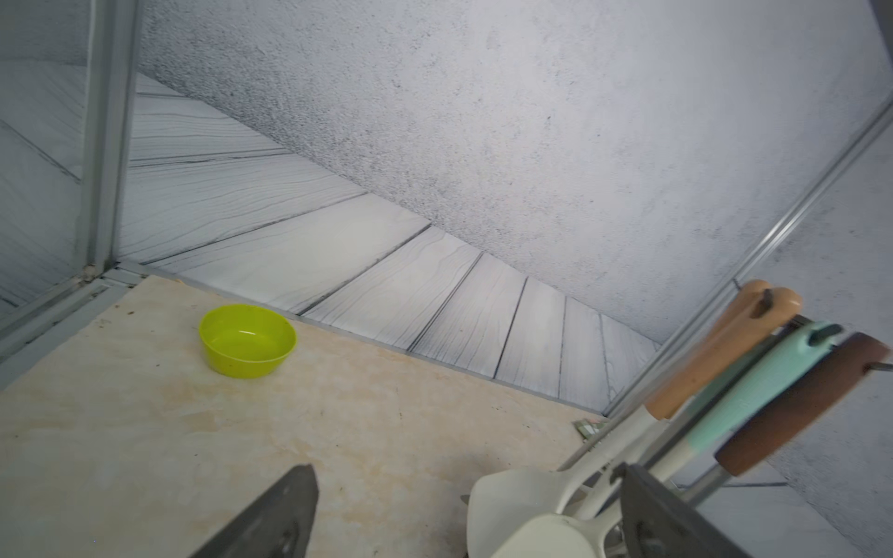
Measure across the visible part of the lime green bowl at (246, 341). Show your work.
Physical size ≈ 10.8 cm
Opposite edges: (243, 304), (254, 378)
Apparent size = √((254 − 243)² + (378 − 304)²) = 75 px
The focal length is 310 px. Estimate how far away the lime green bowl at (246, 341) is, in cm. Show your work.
Depth = focal length × physical size / apparent size = 310 × 10.8 / 75 = 44.6 cm
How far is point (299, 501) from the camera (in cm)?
8.3
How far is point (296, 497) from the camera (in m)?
0.082
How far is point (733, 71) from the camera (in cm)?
57.0
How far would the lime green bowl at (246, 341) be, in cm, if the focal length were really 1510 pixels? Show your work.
Depth = focal length × physical size / apparent size = 1510 × 10.8 / 75 = 217.4 cm
